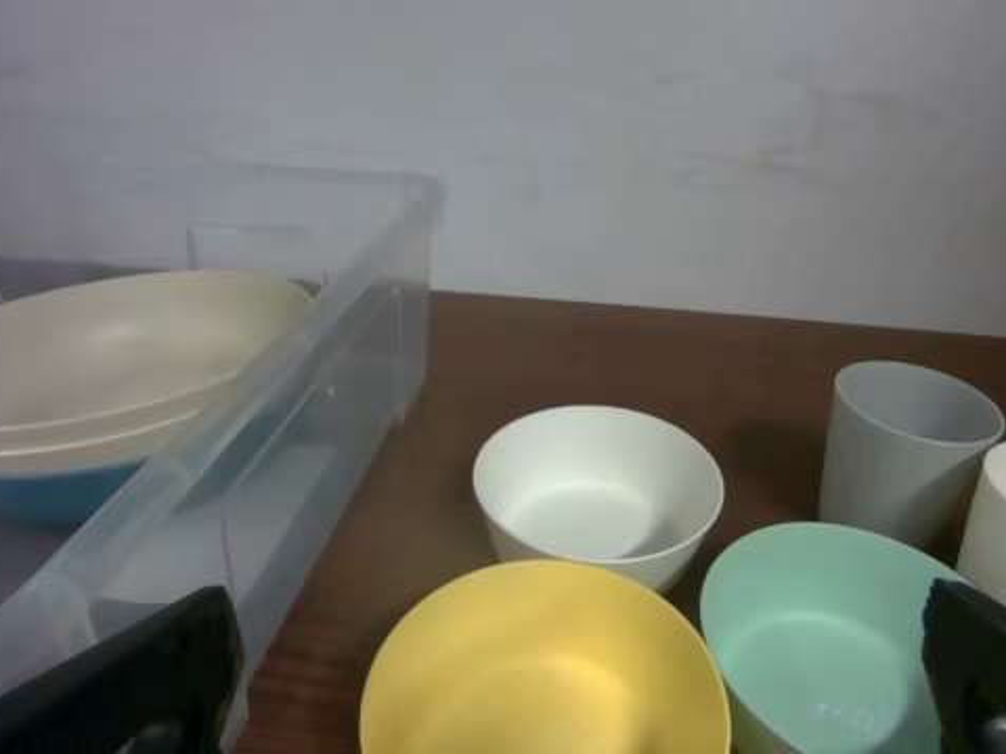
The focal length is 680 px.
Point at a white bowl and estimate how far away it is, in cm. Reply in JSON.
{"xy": [598, 480], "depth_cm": 38.1}
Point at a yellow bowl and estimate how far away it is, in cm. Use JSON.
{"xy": [541, 660], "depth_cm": 27.8}
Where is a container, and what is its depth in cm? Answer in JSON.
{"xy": [221, 516], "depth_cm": 21.5}
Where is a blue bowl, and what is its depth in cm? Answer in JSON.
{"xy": [53, 501], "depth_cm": 29.3}
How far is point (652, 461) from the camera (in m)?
0.370
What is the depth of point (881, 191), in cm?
55.1
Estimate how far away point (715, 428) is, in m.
0.452
